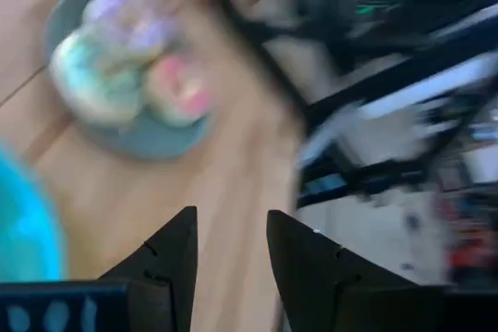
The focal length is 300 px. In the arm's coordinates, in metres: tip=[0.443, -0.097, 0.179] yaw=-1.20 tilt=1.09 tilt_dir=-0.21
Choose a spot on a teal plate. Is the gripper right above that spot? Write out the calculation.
Teal plate: at (8, 249)
Going straight down, the gripper lands at: (52, 273)
Gap right in the image ≈ -0.028 m
Gap up in the image ≈ 0.016 m
Image right, in the arm's axes = (cos(yaw), sin(yaw)) = (cos(-1.20), sin(-1.20)) = (0.362, -0.932)
Image up, in the arm's axes = (-sin(yaw), cos(yaw)) = (0.932, 0.362)
Move = gap right × image right + gap up × image up = -0.028 × (0.362, -0.932) + 0.016 × (0.932, 0.362) = (0.005, 0.032) m
New position = tip + move = (0.443, -0.097) + (0.005, 0.032) = (0.448, -0.065) m
Length of the move = √(0.005² + 0.032²) = 0.032 m
Lined up (within 0.02 m)? 0.032 ≥ 0.02, so no
